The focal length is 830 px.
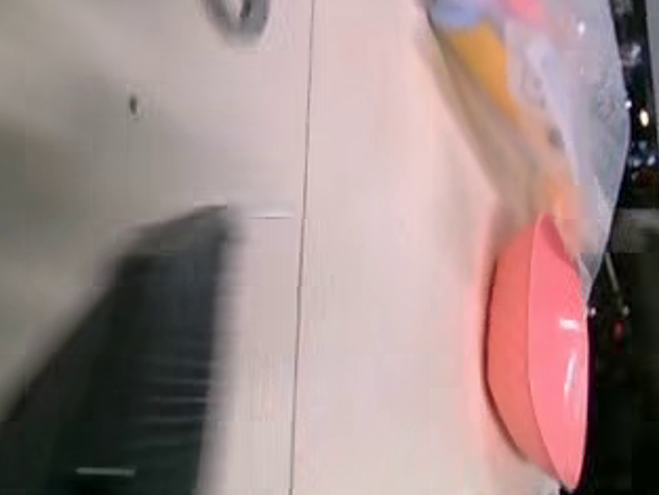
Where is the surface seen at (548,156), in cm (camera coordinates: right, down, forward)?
(10.8, -4.5, 41.5)

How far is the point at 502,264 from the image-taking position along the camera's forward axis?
1.388 feet

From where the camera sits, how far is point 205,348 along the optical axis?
82 millimetres

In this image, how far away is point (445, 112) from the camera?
14.86 inches

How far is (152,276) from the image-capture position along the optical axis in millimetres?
80

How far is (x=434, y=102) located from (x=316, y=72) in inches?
4.45

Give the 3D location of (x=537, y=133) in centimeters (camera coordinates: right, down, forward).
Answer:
(10.0, -5.5, 40.4)

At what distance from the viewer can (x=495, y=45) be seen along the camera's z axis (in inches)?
14.44

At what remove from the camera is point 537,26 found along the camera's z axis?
0.38m

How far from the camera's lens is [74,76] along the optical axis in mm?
146

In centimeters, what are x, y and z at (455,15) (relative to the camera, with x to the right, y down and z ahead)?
(5.4, -10.0, 35.4)

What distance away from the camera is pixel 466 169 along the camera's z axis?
0.40m

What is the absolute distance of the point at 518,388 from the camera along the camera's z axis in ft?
1.29
